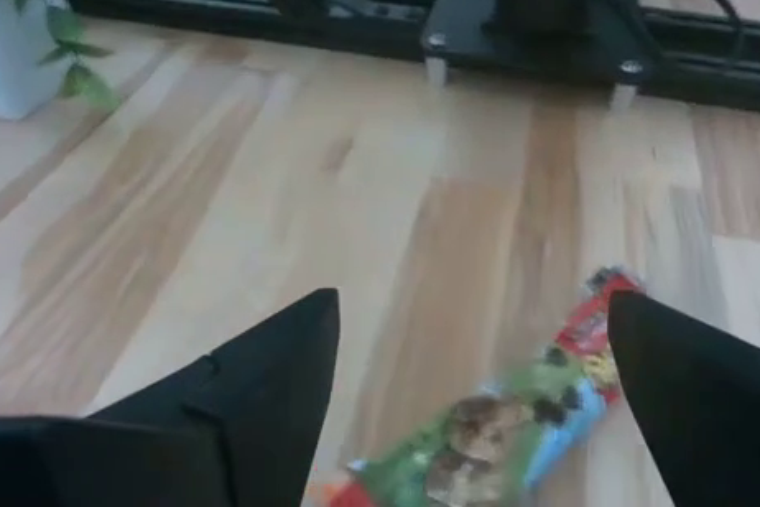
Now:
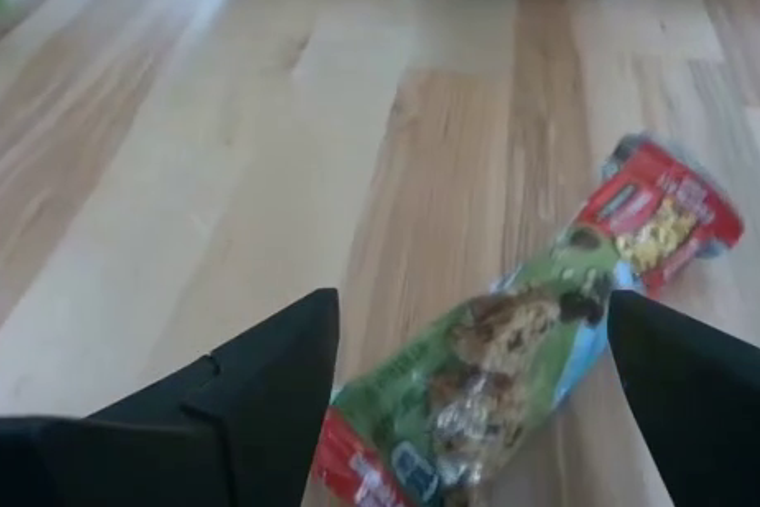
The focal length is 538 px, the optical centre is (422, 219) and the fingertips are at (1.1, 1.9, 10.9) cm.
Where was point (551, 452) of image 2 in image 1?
out of view
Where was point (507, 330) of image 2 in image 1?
[491, 426]
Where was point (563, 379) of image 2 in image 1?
[532, 470]
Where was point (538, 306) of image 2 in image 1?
[517, 409]
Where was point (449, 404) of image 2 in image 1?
[442, 483]
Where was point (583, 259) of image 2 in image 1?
[554, 373]
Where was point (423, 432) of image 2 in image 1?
[419, 504]
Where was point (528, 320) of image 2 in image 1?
[508, 419]
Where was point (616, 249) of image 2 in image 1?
[581, 367]
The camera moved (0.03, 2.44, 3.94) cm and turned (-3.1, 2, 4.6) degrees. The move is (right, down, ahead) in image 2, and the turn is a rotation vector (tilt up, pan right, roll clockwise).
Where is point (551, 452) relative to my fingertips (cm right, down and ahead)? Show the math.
Match in image 1: out of view, so can't triangulate
Depth ≈ 11.4 cm
Right of the camera = (x - centre x) * depth / focal length = (551 - 422) * 11.4 / 538 = 2.7 cm
Down from the camera = (y - centre y) * depth / focal length = (452 - 219) * 11.4 / 538 = 4.9 cm
Offset = (right, down, depth) - fingertips = (2.7, 4.9, 11.4) - (1.1, 1.9, 10.9) = (1.6, 3.0, 0.5) cm
Would closing now pinch that exact spot? no
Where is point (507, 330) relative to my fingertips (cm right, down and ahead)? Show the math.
Match in image 1: (491, 426)
Lens distortion: small
With the camera's turn undone = (491, 426) rotated by (3.1, -2, -4.6) degrees = (486, 387)
Shift in y = 387 - 330 = 57 px
Pixels from centre = 387 - 219 = 168 px
Depth = (focal length * move down - pixels from centre * move ahead) / shift = (538 * 2.44 - 168 * 3.94) / 57 = (1312.72 - 661.92) / 57 = 650.8 / 57 = 11.4 cm
Right of the camera = (x - centre x) * depth / focal length = (507 - 422) * 11.4 / 538 = 1.8 cm
Down from the camera = (y - centre y) * depth / focal length = (330 - 219) * 11.4 / 538 = 2.4 cm
Offset = (right, down, depth) - fingertips = (1.8, 2.4, 11.4) - (1.1, 1.9, 10.9) = (0.7, 0.5, 0.5) cm
Would closing now pinch that exact spot? yes
